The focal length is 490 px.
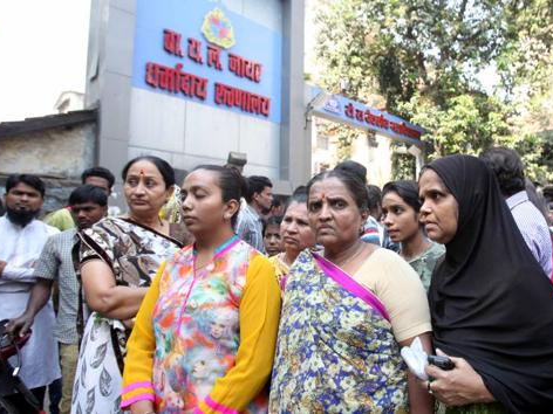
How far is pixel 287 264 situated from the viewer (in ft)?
9.61

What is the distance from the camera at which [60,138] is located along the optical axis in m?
7.85

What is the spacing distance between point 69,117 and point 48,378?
5.04 metres

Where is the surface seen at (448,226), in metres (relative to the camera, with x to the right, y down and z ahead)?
(0.63, 0.07, 1.74)

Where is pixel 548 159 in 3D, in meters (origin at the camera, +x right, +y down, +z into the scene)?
(10.69, -1.86, 18.55)

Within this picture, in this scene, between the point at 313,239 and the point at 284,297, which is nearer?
the point at 284,297

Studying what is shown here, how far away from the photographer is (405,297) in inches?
66.3

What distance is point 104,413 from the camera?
2.17 metres

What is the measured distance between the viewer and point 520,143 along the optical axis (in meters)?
15.3

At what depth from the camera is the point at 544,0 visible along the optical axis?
14363 millimetres

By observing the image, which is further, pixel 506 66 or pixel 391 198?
pixel 506 66

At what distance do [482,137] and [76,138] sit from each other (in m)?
11.8

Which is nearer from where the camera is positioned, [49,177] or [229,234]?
[229,234]

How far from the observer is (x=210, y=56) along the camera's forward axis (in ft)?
31.5

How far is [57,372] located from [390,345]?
3.02 meters

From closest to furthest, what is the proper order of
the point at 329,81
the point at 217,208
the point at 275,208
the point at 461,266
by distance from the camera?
the point at 461,266, the point at 217,208, the point at 275,208, the point at 329,81

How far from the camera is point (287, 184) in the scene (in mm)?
10508

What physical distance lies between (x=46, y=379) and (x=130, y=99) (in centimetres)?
575

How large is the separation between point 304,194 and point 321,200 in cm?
106

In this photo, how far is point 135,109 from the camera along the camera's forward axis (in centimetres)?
858

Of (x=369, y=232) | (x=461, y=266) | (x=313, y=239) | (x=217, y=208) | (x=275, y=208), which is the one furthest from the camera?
(x=275, y=208)

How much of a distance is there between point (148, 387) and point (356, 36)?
16084 mm

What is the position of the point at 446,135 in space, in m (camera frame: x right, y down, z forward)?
(5.19, -2.19, 14.53)
